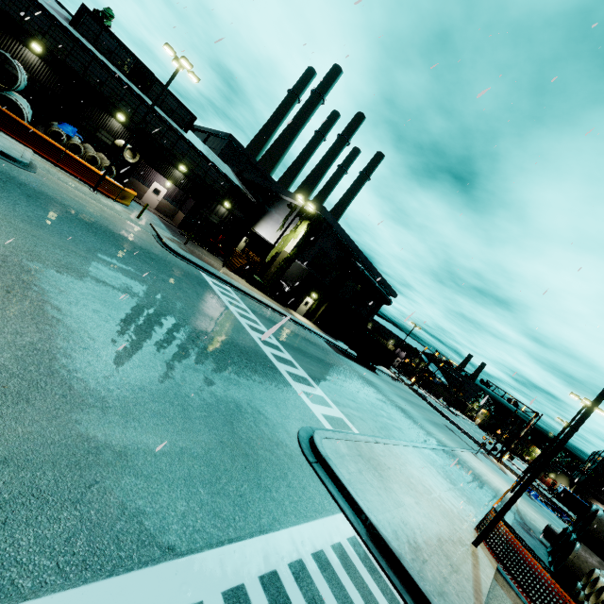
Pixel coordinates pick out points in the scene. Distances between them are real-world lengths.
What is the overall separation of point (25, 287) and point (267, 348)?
32.9ft

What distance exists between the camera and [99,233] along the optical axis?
13336 mm

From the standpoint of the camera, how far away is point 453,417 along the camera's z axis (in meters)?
68.9

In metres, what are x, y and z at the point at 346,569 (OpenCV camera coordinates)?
(0.84, 5.01, 5.66)

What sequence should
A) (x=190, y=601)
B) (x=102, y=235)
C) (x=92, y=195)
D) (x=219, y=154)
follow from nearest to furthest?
(x=190, y=601), (x=102, y=235), (x=92, y=195), (x=219, y=154)

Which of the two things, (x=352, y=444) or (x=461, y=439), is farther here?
(x=461, y=439)

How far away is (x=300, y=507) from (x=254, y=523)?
1500mm

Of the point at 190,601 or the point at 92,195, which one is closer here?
the point at 190,601

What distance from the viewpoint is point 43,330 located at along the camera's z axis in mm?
5812

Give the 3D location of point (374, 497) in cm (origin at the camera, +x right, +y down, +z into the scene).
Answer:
(198, 536, 827)

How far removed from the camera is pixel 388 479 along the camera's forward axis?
1006 cm

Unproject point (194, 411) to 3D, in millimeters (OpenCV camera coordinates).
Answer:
(-2407, 2449, 6785)

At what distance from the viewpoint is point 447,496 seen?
1282 centimetres

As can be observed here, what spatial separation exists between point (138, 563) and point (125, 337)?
518 centimetres

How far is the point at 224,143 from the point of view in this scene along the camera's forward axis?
2014 inches

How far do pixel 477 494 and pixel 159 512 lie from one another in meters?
19.0

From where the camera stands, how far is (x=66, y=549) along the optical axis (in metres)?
3.21

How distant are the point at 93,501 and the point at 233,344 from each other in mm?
8589

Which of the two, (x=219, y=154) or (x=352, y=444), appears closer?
(x=352, y=444)

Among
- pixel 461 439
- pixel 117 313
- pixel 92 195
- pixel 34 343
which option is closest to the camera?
pixel 34 343

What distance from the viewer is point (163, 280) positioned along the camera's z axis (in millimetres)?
13586

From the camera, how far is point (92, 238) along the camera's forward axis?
12.2m

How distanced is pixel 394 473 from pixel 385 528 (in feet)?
13.4
